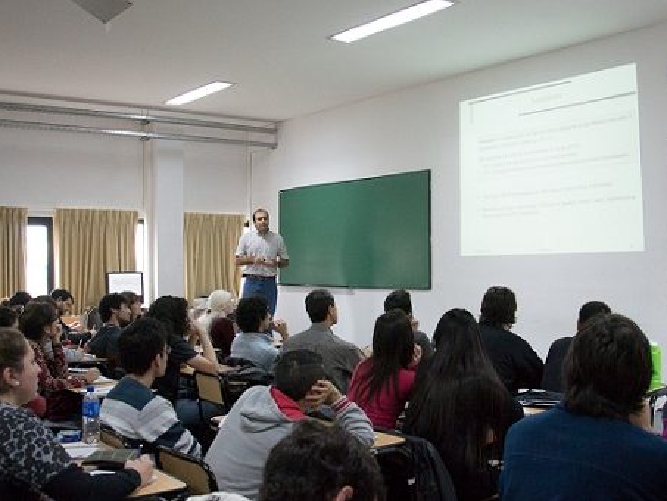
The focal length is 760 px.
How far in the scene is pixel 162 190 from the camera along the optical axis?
10185mm

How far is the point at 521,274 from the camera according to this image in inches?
292

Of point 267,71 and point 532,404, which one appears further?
point 267,71

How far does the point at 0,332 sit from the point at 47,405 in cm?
204

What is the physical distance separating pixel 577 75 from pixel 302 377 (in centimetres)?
507

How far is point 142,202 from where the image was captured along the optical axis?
1043 centimetres

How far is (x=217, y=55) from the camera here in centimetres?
739

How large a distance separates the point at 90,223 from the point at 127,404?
725 cm

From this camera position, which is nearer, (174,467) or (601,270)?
(174,467)

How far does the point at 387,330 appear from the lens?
11.5 feet

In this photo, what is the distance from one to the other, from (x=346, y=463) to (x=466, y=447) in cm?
175

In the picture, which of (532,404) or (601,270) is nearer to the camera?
(532,404)

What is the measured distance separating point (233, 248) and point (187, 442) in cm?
793

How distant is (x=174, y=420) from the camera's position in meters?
3.12

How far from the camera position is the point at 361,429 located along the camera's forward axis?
293 centimetres

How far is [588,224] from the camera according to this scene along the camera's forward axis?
22.2ft

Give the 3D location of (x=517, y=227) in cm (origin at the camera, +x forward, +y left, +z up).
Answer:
(744, -182, 23)

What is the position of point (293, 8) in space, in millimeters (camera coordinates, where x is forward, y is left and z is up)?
(5957, 305, 1877)

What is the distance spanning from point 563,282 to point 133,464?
5.21 metres

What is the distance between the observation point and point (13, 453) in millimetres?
2205

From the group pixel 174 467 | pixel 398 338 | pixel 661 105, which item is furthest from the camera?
pixel 661 105

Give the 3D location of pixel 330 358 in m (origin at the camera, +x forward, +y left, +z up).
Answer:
(4.55, 0.02, -0.64)

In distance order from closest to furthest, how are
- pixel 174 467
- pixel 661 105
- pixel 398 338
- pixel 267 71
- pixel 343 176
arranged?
pixel 174 467, pixel 398 338, pixel 661 105, pixel 267 71, pixel 343 176
